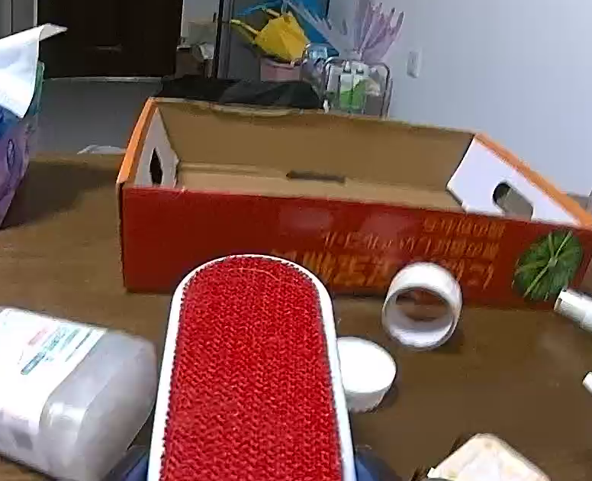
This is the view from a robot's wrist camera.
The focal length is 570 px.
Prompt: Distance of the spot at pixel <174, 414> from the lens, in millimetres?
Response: 137 millimetres

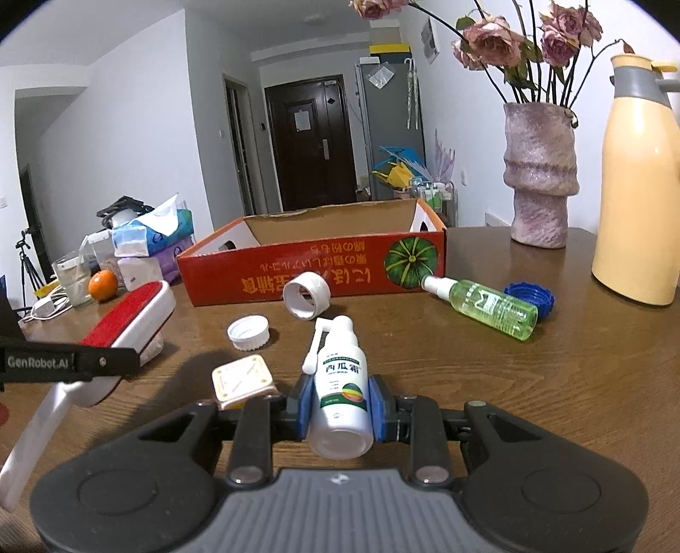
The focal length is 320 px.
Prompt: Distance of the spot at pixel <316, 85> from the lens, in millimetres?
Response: 3795 millimetres

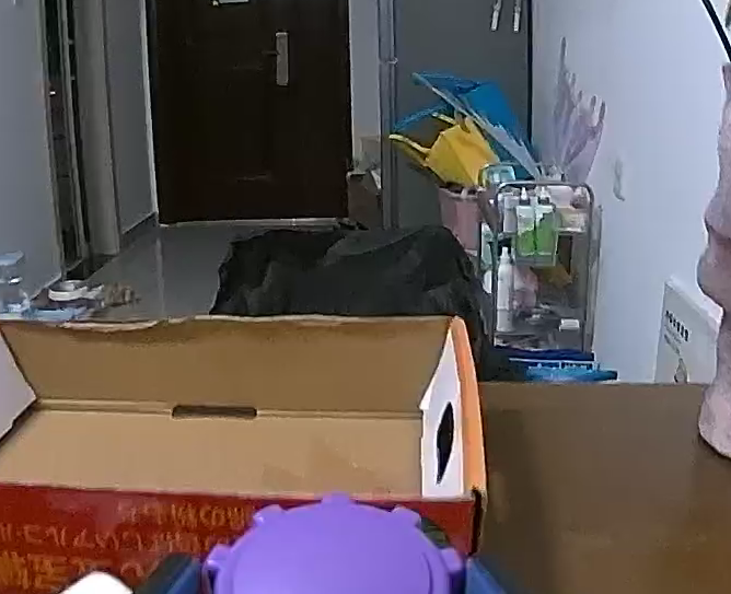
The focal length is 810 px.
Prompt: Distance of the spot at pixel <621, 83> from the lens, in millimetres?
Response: 1765 millimetres

